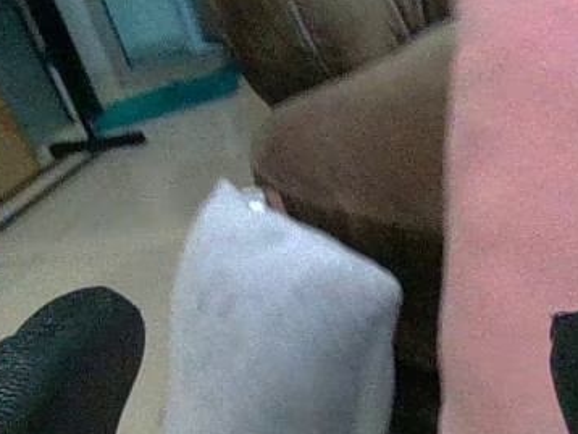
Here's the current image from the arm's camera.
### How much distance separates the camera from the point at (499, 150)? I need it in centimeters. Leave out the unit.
28.9

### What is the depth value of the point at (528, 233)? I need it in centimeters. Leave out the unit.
27.7

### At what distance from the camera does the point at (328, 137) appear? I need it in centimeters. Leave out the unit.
56.4

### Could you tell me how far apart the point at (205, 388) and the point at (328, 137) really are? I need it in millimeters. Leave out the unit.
230

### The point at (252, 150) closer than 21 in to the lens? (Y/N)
N

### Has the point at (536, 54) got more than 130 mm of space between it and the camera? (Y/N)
Y

